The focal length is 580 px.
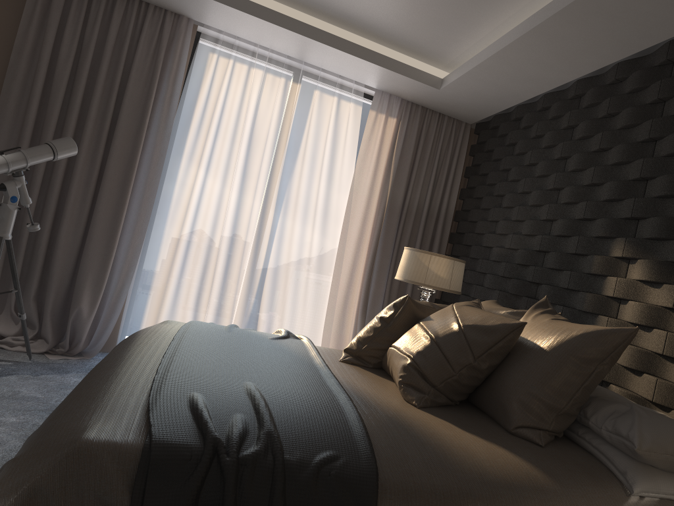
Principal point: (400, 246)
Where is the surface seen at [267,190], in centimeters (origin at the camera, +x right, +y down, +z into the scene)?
(-105, -45, 457)

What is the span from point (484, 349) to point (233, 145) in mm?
2966

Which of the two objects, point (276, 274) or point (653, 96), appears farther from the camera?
point (276, 274)

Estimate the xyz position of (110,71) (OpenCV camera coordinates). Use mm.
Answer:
(-2017, -1223, 4033)

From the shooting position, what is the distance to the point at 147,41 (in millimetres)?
4108

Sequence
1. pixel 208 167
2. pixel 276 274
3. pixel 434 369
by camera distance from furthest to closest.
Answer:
pixel 276 274, pixel 208 167, pixel 434 369

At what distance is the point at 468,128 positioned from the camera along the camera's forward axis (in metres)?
5.27

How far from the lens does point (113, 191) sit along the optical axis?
400cm

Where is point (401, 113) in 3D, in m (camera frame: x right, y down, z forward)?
(0.01, -1.14, 4.96)

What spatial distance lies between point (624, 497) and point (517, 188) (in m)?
2.67

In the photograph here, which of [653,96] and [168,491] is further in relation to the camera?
[653,96]

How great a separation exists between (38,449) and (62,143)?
268 centimetres

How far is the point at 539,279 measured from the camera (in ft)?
11.5

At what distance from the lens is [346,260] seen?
4864 mm

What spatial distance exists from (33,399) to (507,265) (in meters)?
2.86

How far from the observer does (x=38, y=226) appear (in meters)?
3.45

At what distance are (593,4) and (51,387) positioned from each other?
11.4ft

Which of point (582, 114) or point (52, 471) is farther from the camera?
point (582, 114)

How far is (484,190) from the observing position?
4667mm

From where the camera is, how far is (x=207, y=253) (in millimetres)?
4395

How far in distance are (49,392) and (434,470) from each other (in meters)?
2.53

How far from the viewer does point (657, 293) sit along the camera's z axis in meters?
2.57

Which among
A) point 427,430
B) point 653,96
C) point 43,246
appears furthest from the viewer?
point 43,246
